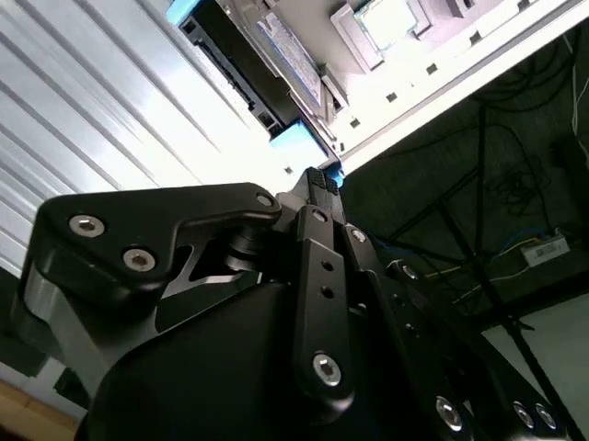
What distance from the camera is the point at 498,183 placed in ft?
4.194

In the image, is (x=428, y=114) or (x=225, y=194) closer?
(x=225, y=194)

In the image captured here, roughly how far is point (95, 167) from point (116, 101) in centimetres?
8.1

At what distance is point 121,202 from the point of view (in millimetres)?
83

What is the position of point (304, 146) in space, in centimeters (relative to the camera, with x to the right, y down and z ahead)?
(0.6, -3.8, 19.1)

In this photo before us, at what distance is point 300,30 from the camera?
29.4cm

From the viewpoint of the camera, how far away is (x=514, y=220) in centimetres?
135.0

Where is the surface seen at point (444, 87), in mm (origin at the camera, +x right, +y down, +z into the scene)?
(135, -118, 325)

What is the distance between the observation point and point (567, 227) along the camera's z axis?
1.356 metres

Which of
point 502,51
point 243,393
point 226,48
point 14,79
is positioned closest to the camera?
point 243,393

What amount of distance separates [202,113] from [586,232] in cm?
158.1

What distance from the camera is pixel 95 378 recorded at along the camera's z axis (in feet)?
0.211

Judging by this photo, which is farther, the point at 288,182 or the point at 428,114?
the point at 288,182

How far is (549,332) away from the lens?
1.484 m

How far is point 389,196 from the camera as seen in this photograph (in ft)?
4.337

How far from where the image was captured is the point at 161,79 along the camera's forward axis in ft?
1.080

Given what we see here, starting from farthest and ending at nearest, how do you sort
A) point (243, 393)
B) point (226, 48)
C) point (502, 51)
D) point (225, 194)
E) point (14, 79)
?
point (14, 79)
point (502, 51)
point (226, 48)
point (225, 194)
point (243, 393)

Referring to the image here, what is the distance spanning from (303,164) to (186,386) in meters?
0.150

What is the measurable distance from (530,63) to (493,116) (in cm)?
17.1

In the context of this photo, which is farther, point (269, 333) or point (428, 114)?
point (428, 114)

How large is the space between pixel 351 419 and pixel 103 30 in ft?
1.175

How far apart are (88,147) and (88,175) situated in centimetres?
3.4

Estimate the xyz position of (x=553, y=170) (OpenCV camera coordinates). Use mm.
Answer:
(900, -168, 1246)
